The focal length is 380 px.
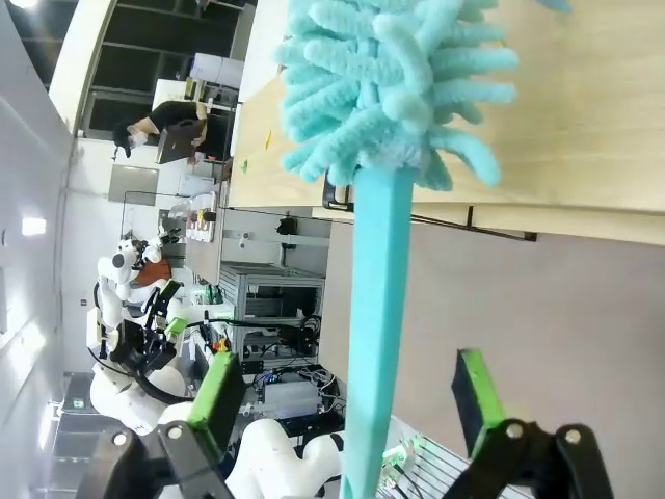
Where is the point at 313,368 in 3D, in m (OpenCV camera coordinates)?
(-0.132, 0.788, 2.555)

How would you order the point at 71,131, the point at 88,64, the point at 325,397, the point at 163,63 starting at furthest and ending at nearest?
1. the point at 163,63
2. the point at 71,131
3. the point at 88,64
4. the point at 325,397

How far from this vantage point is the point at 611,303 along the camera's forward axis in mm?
396

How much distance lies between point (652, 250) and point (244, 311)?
209.4 cm

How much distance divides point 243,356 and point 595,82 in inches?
91.26

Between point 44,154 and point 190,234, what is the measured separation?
3.064m

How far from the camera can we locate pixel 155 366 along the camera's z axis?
566mm

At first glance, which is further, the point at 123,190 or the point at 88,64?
the point at 123,190

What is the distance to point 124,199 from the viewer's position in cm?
544.2

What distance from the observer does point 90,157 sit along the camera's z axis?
504.5 centimetres

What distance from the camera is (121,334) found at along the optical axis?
566 mm

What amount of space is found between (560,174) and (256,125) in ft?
1.630

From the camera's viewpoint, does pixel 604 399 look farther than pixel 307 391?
No

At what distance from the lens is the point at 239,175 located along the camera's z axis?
2.038 ft

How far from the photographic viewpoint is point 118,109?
16.139 feet

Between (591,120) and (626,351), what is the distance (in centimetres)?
38.6

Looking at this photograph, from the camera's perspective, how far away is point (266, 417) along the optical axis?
2.482 meters

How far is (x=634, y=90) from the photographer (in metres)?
0.123

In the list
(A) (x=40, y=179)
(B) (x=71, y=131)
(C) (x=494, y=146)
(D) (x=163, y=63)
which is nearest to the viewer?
(C) (x=494, y=146)

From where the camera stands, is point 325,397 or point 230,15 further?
point 230,15

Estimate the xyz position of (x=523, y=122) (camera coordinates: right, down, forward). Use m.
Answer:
(0.106, -0.075, 0.181)

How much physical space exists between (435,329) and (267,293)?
179.7cm

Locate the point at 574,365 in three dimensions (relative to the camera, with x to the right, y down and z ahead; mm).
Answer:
(339, 153, 434)
